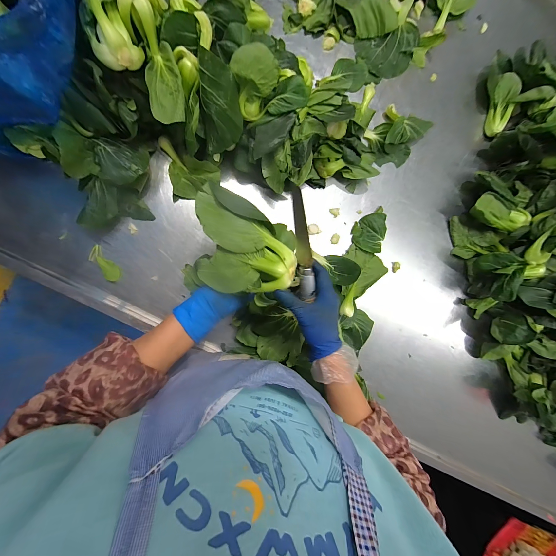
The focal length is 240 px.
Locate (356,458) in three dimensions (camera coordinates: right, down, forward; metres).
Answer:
(0.079, 0.182, 0.243)

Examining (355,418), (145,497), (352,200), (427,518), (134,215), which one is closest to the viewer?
(145,497)

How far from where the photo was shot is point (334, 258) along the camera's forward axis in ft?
1.635

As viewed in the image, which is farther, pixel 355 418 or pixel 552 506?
pixel 552 506

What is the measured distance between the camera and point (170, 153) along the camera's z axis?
0.458 metres

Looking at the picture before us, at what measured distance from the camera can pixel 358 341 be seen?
50.1cm

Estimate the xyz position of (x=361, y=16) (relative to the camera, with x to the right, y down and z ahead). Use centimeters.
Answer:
(16.2, -50.7, 46.9)

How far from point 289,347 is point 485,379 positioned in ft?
1.630

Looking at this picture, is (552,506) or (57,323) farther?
(57,323)

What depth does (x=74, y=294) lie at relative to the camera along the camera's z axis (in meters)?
0.438

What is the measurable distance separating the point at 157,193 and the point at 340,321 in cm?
43.3

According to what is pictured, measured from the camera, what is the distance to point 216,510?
16.1 cm

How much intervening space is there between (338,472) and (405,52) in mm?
732

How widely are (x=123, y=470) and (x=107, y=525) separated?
0.031 metres

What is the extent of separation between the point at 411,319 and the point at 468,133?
0.442m

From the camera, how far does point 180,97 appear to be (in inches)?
13.57

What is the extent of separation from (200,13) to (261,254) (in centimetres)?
34.3

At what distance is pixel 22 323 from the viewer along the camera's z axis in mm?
1228

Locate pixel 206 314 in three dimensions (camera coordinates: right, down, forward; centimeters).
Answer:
(-10.3, 5.2, 34.9)

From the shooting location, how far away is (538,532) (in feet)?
2.663

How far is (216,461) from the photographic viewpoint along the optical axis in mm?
188

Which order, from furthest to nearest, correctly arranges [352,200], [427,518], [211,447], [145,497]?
[352,200] → [427,518] → [211,447] → [145,497]

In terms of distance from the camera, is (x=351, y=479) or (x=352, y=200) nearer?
(x=351, y=479)
